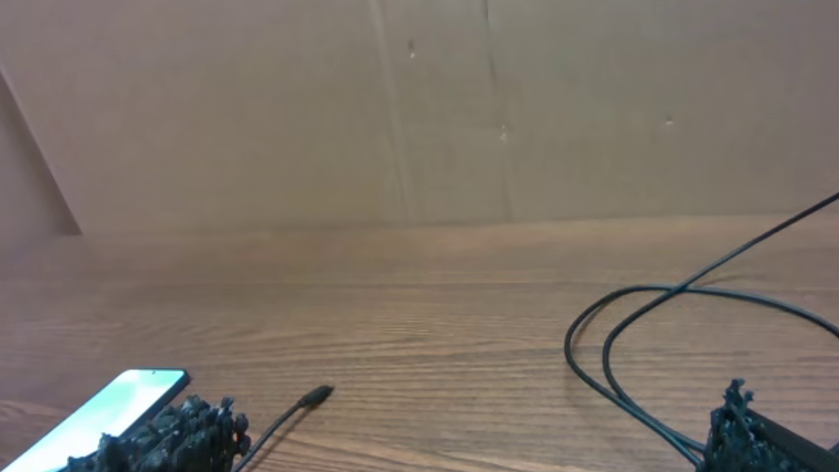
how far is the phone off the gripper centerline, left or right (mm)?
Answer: left: 291
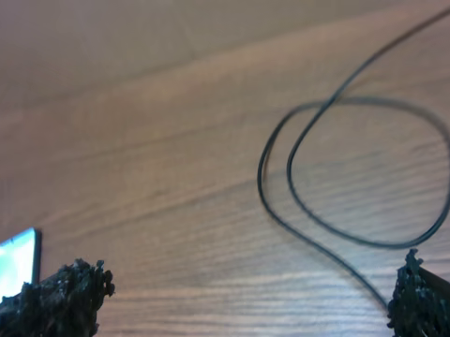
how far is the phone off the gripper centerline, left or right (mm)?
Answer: left: 312
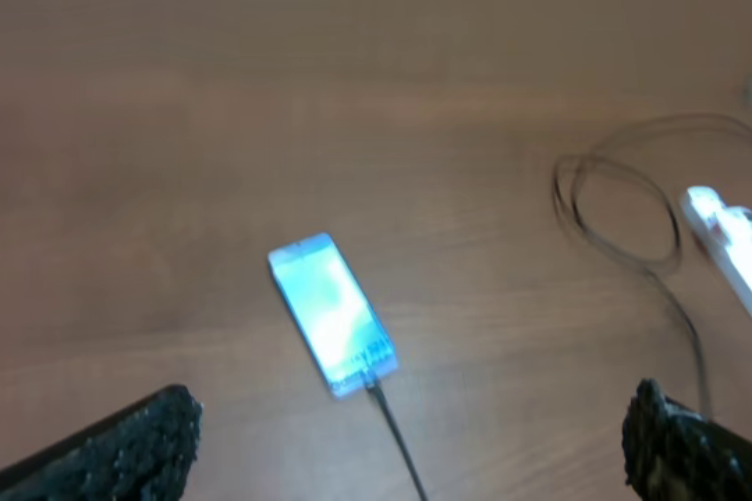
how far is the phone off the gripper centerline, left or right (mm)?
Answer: left: 82
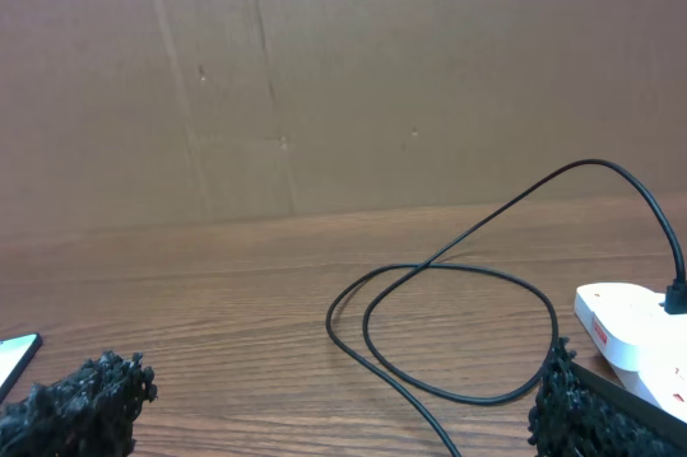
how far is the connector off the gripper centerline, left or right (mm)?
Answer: right: 219
